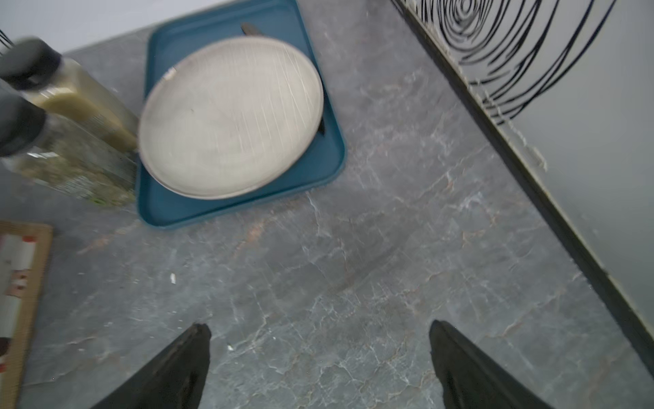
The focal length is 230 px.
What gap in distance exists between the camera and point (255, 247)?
0.220m

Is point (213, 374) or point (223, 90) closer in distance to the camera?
point (213, 374)

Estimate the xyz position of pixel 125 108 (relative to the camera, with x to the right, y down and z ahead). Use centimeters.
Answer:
(-21.8, -9.8, 25.4)

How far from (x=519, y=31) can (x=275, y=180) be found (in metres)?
0.291

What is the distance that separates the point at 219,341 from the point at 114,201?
0.173 m

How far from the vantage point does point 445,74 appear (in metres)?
0.274

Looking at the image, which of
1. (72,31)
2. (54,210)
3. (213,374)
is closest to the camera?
(213,374)

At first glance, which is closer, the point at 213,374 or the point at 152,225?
the point at 213,374

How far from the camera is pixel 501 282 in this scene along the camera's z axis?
191 millimetres

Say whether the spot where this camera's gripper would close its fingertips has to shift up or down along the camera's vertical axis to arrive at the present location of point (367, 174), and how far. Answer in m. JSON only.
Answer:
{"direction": "up", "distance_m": 0.079}

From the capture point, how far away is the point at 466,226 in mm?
210

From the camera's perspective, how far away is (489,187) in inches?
8.67

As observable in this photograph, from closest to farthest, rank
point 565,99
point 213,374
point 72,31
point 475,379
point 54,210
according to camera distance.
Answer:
point 475,379 < point 213,374 < point 565,99 < point 54,210 < point 72,31

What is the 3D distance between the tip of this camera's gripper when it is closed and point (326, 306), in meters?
0.106

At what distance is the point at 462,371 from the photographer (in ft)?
0.248

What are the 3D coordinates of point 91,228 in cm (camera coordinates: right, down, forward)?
(-24.4, 2.4, 24.2)

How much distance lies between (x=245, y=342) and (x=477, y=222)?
0.746ft

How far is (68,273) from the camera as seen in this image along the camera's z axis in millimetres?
227

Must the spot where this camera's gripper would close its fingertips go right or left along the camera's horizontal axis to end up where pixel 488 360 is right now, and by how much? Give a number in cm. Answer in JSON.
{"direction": "right", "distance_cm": 5.2}

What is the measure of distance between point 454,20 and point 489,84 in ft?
0.330

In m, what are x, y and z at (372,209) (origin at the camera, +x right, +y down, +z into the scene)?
(0.050, 0.005, 0.223)

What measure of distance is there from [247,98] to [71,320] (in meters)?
0.267

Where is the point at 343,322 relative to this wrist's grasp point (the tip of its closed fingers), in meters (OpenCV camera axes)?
(0.018, 0.042, 0.096)

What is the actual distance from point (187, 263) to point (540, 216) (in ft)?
1.084

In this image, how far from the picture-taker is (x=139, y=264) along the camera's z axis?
22.4 centimetres

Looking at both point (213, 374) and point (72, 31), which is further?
point (72, 31)

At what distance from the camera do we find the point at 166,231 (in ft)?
0.766
